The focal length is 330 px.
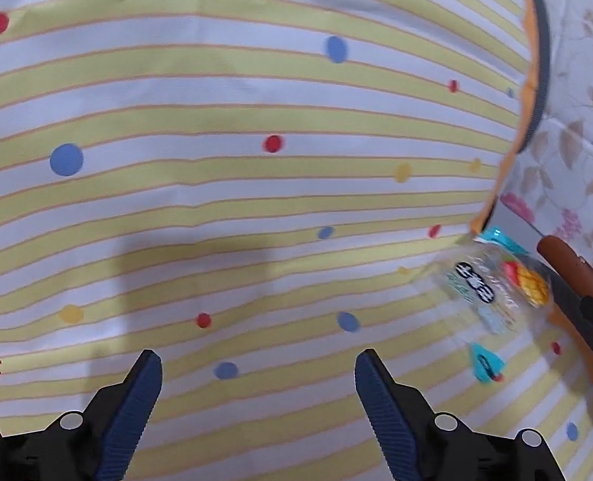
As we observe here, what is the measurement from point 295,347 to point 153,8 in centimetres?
19.0

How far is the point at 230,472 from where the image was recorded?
0.121 metres

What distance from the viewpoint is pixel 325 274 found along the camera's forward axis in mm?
234

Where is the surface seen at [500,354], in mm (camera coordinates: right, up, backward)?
(158, -80, -201)

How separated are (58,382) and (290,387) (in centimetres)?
14.3

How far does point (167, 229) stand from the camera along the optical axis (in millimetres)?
158

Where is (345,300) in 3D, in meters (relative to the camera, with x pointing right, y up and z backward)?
(0.034, -0.041, -0.222)

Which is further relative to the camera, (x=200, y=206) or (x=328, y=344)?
(x=328, y=344)

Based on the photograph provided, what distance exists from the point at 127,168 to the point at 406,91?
0.527 ft

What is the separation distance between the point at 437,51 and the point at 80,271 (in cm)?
24.8

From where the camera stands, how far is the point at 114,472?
56 mm

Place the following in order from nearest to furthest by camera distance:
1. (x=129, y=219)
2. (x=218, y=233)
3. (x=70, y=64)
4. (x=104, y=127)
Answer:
(x=70, y=64), (x=104, y=127), (x=129, y=219), (x=218, y=233)

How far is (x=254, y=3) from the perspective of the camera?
11.5 cm

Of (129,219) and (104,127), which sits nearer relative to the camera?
(104,127)

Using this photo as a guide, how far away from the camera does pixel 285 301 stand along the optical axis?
0.213 metres

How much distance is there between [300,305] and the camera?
8.35 inches

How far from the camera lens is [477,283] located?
0.258 m

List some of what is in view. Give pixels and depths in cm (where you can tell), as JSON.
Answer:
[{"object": "clear snack wrapper", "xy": [500, 285]}, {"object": "yellow-striped dotted cloth", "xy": [169, 187], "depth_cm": 14.5}]
